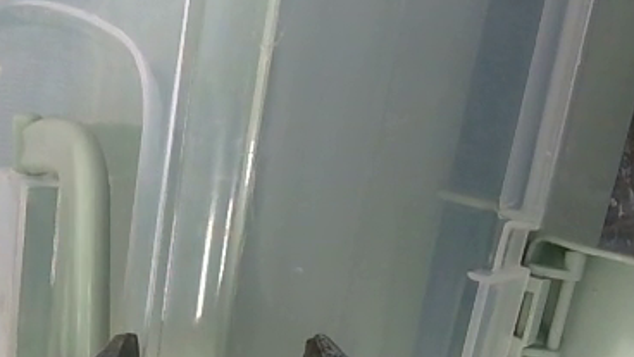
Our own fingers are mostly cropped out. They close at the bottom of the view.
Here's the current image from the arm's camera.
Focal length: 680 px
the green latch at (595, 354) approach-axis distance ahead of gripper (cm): 2.3
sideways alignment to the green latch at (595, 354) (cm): 11.0 right
